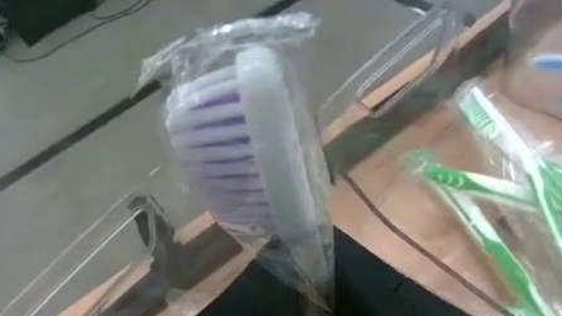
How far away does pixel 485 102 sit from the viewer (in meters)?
0.25

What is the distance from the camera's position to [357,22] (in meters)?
1.87

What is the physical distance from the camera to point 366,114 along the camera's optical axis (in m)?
0.30

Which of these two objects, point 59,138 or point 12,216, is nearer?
point 12,216

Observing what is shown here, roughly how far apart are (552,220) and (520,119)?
11.1 cm

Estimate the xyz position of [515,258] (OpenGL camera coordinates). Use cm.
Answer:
(13.2, -5.7, -23.1)

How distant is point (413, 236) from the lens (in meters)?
0.26

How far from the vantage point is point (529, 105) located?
0.991 ft

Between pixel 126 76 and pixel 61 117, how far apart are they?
1.187 ft

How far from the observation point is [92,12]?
97.94 inches

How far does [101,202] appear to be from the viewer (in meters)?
1.59

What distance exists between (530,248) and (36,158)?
2.03m

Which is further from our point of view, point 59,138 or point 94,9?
point 94,9

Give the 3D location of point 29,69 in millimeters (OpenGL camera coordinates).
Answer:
(-1397, 495, -2268)

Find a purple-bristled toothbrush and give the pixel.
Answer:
(244, 144)

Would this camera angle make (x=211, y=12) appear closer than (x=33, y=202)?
No

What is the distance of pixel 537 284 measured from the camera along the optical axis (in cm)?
21.3

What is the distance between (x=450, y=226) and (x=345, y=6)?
186.3 centimetres
